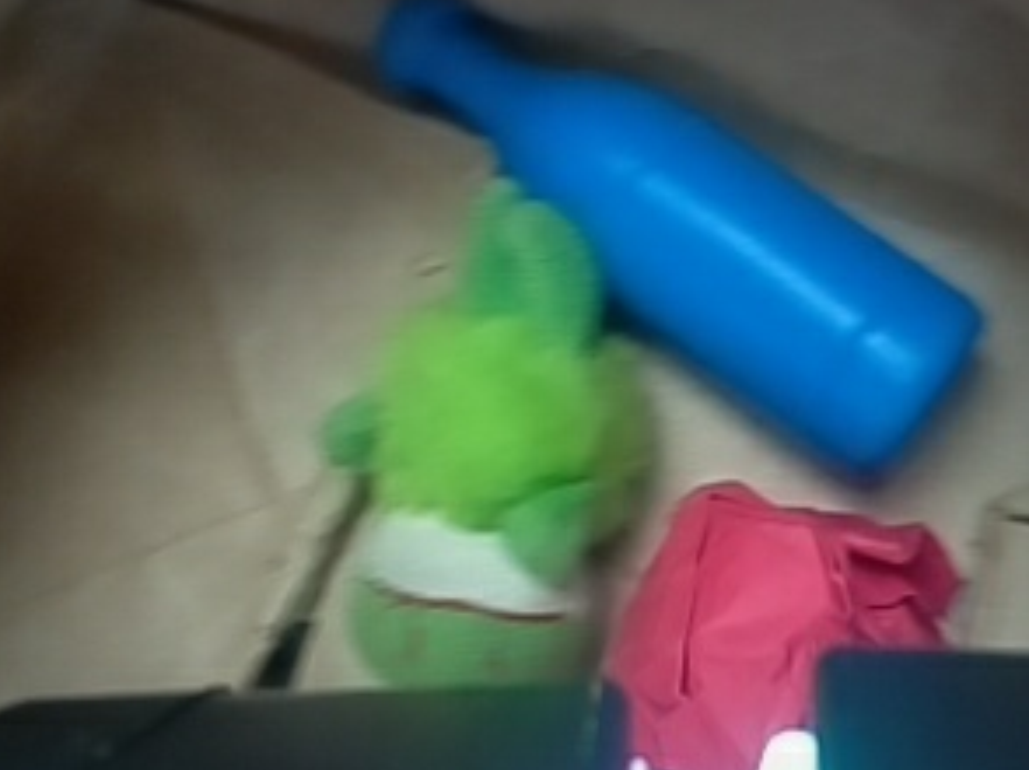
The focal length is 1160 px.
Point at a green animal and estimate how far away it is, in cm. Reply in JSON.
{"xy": [498, 439], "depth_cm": 17.2}
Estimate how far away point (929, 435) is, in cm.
19.5
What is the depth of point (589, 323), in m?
0.185
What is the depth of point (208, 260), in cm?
20.8
